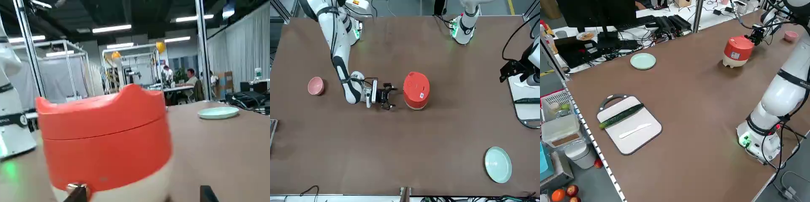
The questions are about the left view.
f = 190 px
Only counting the approach direction, the lid at pixel (100, 113) is forward of the fingertip plane by 4 cm.
The tool-frame vertical offset from the gripper line to the lid at pixel (100, 113) comes out to 6 cm up.
The horizontal and vertical correction to target the cooker at pixel (108, 163) is 4 cm to the left and 0 cm up.
The lateral correction needed for the lid at pixel (100, 113) is to the left.
